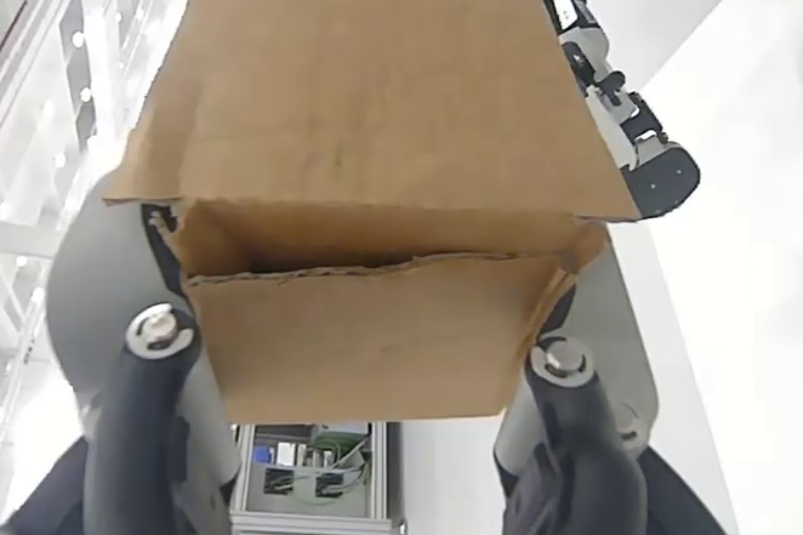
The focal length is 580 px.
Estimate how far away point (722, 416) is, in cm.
58.9
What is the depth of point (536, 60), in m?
0.117
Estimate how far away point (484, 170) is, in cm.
9.3
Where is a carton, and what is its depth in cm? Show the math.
Location: (363, 140)
Edge pixels: (102, 194), (633, 194)
Size in the image = 633 - 102 = 531 px
Real size ≈ 8.4 cm
Distance from the camera = focal length * real size / size in the image = 580 * 8.4 / 531 = 9.2 cm
